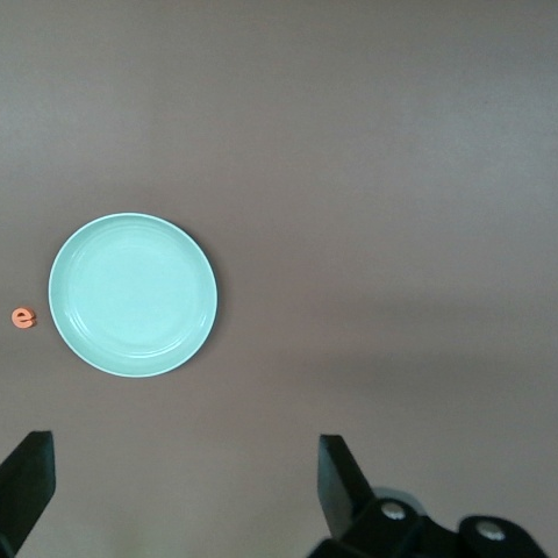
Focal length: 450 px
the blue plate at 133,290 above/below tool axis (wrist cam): Up 0.4cm
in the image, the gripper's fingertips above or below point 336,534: Above
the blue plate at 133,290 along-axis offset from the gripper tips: 38.4cm
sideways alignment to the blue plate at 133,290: Left 9.1cm
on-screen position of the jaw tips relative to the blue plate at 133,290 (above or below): Below
